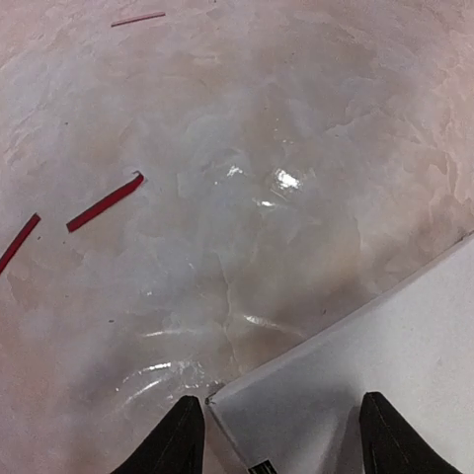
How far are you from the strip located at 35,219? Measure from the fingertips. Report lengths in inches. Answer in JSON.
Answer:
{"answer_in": 5.1}
